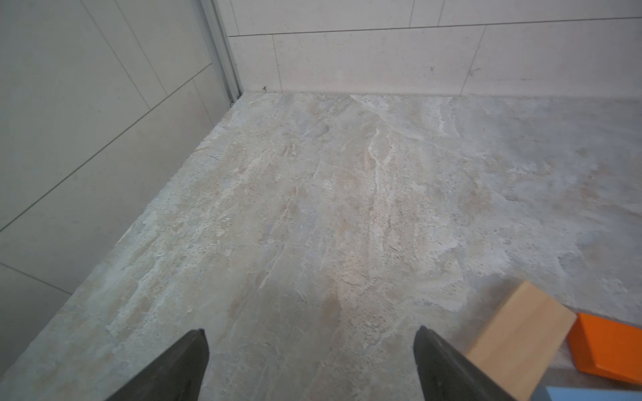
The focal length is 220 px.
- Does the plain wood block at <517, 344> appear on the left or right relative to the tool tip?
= right
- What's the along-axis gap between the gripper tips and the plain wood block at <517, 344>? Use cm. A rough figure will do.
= 3
